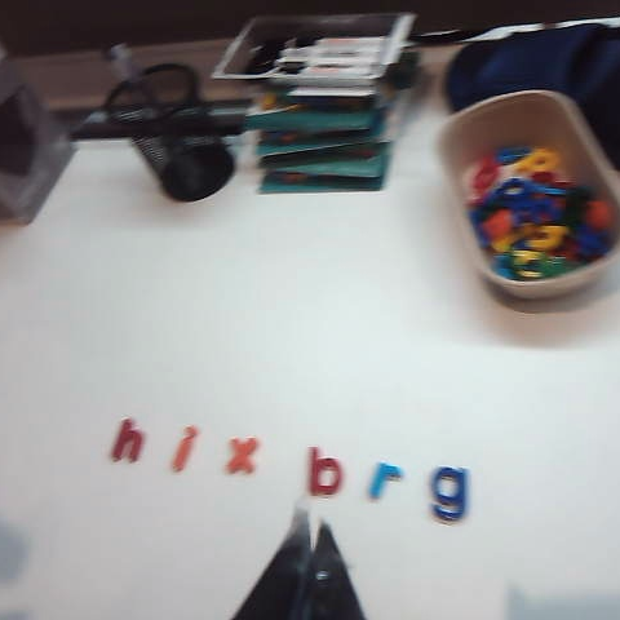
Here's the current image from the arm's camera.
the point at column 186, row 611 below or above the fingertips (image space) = Below.
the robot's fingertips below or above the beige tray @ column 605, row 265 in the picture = Below.
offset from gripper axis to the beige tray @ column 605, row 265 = 16.0 centimetres to the right / 9.7 centimetres down.
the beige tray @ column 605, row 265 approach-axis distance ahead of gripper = 28.7 centimetres.
